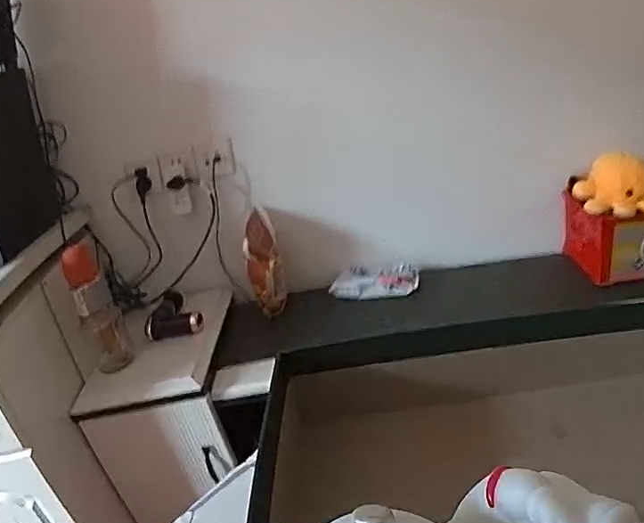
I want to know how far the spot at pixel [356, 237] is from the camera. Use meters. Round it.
The depth of the spot at pixel [356, 237] is 1.25 meters.
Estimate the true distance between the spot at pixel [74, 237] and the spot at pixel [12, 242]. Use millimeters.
The distance from the spot at pixel [74, 237] to the spot at pixel [12, 242] is 198 millimeters.
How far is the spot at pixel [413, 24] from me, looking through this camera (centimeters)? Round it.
The spot at pixel [413, 24] appears at a camera distance of 108 centimeters.
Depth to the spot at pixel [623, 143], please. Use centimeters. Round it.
The spot at pixel [623, 143] sits 114 centimeters from the camera.
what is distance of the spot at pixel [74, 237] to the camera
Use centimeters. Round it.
The spot at pixel [74, 237] is at a depth of 114 centimeters.
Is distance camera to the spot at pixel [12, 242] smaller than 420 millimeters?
no
